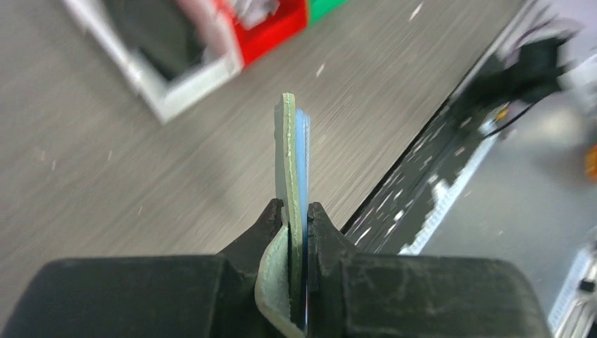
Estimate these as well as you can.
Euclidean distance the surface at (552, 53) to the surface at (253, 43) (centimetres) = 43.6
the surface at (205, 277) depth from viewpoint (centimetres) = 3.8
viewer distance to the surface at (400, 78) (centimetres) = 52.0
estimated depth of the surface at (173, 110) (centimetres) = 35.2
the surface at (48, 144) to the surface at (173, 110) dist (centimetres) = 13.9
